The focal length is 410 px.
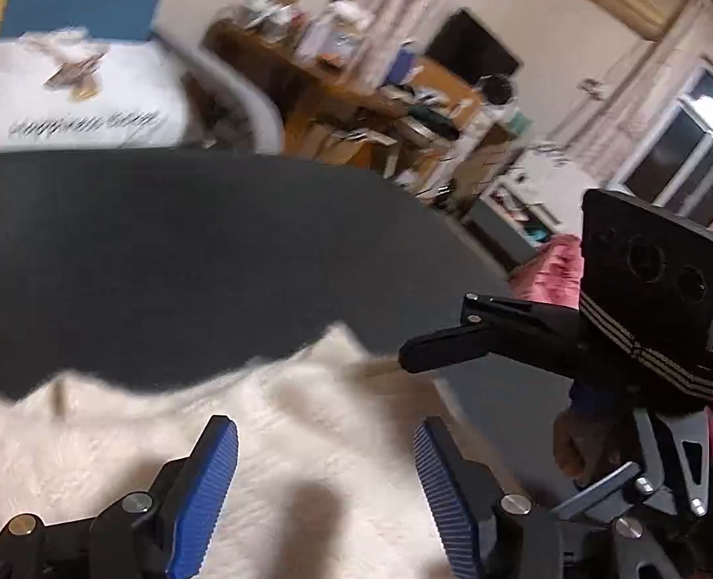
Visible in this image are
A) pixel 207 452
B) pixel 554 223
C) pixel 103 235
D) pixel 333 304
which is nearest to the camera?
pixel 207 452

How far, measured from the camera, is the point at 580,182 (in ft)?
7.968

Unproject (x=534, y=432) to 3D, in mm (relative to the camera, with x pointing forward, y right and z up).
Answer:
(362, 180, -139)

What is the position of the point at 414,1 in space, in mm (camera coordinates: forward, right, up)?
(1343, 259, 1166)

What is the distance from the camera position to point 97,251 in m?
0.230

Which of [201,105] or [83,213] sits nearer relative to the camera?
[83,213]

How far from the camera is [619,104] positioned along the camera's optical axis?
2198mm

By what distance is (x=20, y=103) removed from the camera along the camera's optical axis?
0.432m

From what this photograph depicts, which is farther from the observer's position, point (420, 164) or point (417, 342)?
point (420, 164)

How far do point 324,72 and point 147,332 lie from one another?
3.705 ft

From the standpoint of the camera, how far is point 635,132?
218.5 centimetres

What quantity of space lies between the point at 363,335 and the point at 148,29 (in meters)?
0.898

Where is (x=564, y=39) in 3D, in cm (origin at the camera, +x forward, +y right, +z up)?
(223.3, 151.4, 179.0)

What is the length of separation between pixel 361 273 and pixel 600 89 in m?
2.916

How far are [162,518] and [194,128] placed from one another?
0.820m

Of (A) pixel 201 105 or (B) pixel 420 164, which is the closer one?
(A) pixel 201 105

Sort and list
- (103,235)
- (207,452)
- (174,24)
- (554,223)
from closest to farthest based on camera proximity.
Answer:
1. (207,452)
2. (103,235)
3. (174,24)
4. (554,223)

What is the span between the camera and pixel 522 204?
2531 millimetres

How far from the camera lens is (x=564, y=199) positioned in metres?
2.476

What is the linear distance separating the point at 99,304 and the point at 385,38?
64.31 inches

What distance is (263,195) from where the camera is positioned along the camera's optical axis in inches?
15.70

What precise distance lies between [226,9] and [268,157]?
3.427 feet

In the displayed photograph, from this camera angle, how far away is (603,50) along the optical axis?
2.142m
